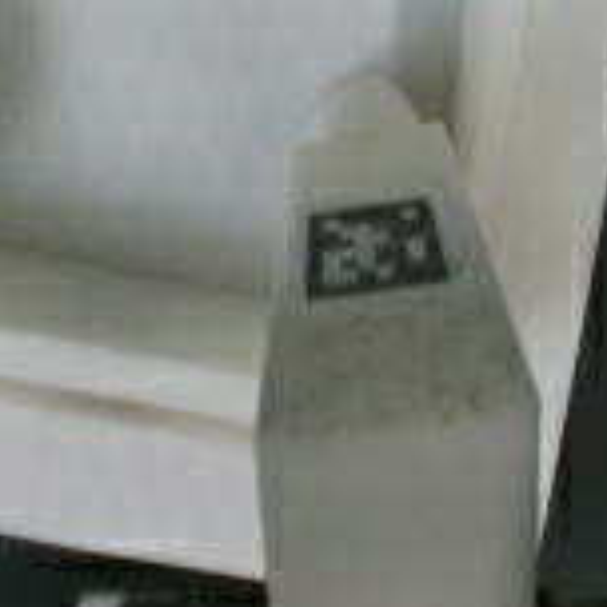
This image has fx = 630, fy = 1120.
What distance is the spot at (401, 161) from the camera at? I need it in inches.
about 4.3 in
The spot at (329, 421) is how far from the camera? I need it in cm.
about 6.6 cm
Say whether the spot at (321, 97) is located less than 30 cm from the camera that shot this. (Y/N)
Y
